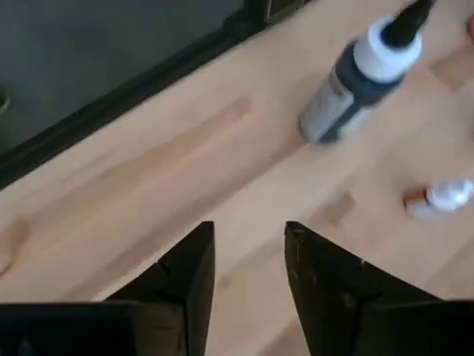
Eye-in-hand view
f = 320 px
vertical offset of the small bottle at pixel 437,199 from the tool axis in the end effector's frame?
The gripper should go 26 millimeters down.
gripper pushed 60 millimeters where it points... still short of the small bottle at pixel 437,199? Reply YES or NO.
YES
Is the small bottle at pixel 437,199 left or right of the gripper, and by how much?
123 millimeters right, more or less.
